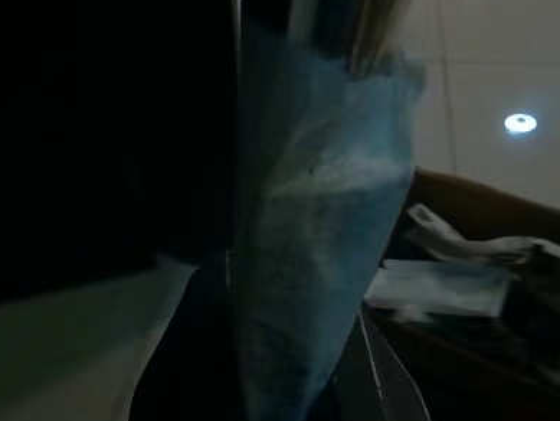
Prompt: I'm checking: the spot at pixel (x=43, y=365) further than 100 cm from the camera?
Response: No

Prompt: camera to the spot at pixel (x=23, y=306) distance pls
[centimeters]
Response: 90.1 cm

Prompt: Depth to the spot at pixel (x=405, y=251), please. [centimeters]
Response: 90.5 cm

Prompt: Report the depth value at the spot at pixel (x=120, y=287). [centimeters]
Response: 92.8 cm

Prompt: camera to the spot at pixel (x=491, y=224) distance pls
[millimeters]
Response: 862 mm

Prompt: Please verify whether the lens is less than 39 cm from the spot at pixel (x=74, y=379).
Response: No

